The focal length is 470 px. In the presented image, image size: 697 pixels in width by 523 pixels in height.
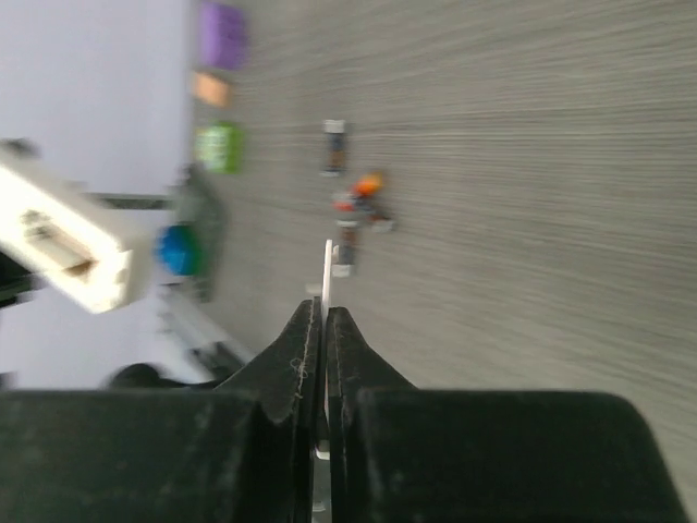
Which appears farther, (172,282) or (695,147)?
(172,282)

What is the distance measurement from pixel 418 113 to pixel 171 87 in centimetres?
48.6

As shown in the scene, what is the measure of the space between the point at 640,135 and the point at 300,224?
0.266 metres

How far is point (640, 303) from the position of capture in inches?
7.84

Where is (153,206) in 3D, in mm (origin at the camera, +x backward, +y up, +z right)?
(-545, 65, -231)

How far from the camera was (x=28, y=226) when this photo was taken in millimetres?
198

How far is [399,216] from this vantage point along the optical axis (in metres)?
0.310

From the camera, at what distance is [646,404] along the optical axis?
0.199 m

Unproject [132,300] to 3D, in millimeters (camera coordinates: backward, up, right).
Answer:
(-199, -17, -94)

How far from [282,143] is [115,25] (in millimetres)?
352

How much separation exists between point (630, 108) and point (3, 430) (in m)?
0.232

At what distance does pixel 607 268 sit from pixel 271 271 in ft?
1.003

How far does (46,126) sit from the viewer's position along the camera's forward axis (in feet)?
1.869

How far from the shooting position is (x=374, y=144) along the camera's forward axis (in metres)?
0.326

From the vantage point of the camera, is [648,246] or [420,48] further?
[420,48]

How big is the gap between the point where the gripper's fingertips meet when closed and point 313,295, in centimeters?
24.6

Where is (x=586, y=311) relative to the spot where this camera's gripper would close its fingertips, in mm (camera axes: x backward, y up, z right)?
(-68, -5, 116)

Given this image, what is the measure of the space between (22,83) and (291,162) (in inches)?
15.22

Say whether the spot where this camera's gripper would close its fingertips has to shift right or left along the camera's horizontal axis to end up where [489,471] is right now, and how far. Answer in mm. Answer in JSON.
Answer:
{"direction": "right", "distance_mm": 18}

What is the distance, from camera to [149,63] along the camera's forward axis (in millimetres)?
625

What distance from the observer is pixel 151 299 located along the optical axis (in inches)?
27.83

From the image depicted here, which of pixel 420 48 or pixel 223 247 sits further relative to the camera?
pixel 223 247

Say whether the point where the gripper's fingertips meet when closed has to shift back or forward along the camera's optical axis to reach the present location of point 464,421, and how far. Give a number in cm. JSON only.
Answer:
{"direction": "back", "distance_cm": 11.6}

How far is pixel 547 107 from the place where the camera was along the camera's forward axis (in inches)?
8.94

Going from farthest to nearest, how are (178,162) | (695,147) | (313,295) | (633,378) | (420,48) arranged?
(178,162)
(313,295)
(420,48)
(633,378)
(695,147)

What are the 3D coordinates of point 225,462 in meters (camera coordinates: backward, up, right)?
(-0.032, -0.014, -0.009)

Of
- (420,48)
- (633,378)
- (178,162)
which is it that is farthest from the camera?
(178,162)
